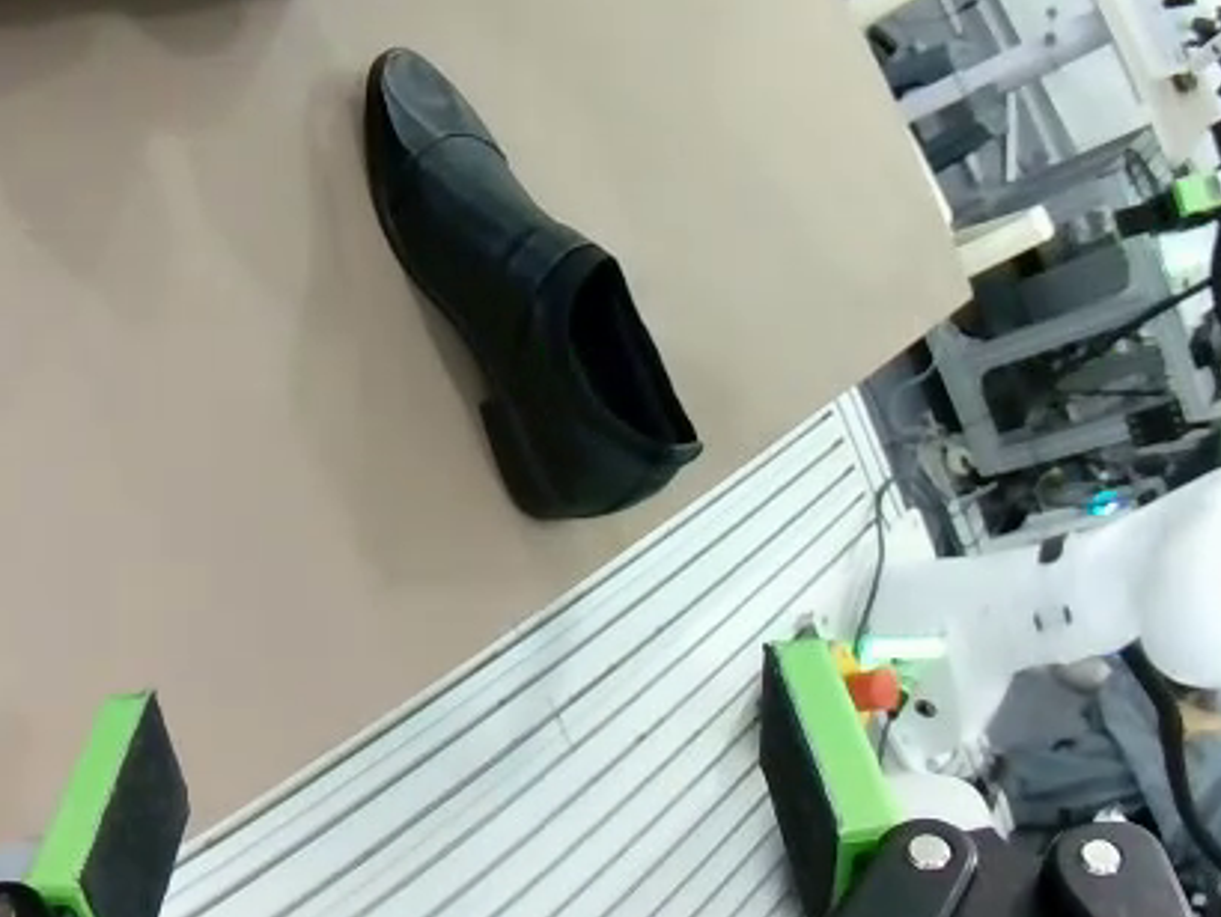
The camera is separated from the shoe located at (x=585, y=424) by five hundred sixteen millimetres.
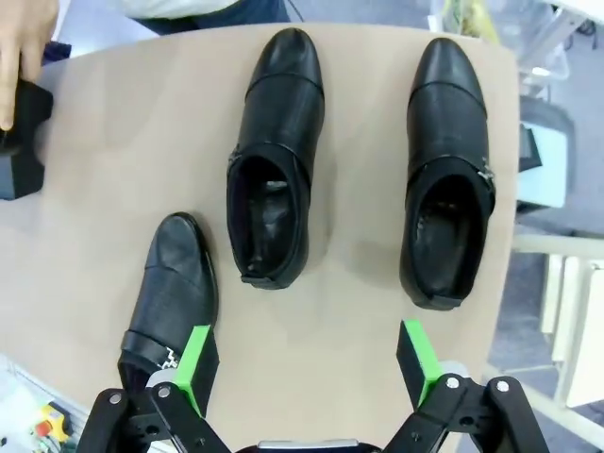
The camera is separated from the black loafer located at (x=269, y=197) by three hundred twenty-two millimetres.
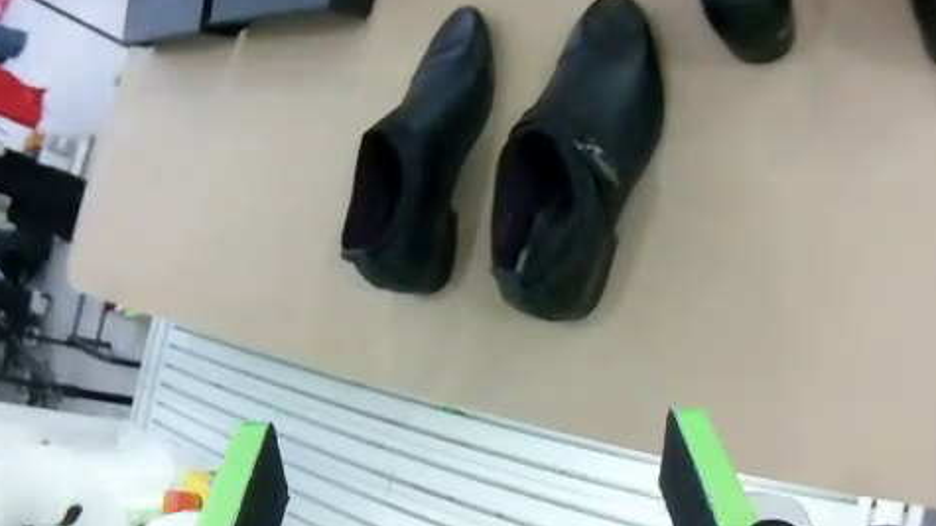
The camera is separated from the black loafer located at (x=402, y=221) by five hundred forty-nine millimetres.
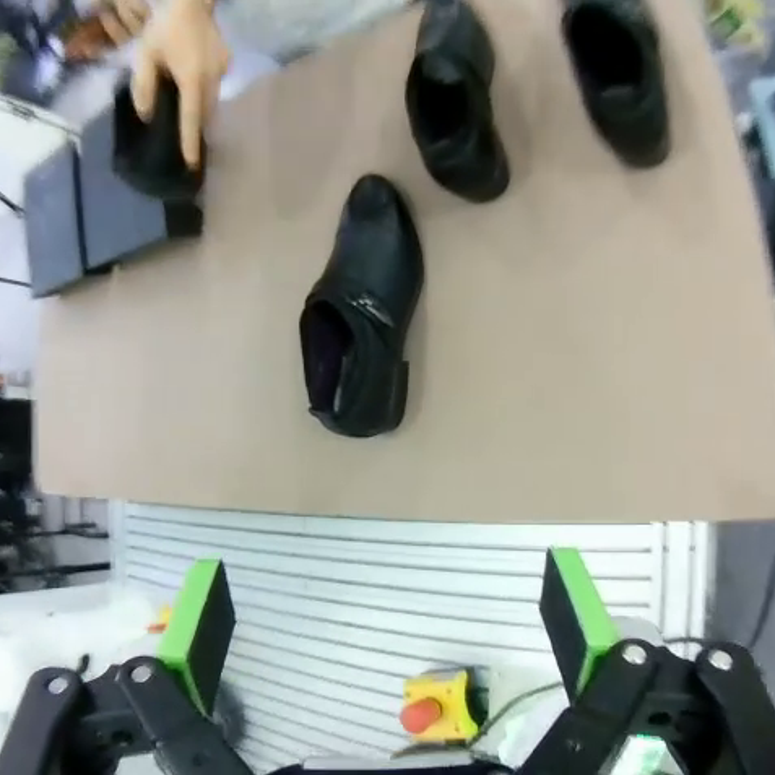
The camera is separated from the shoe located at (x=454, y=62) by four hundred seventy-three millimetres.
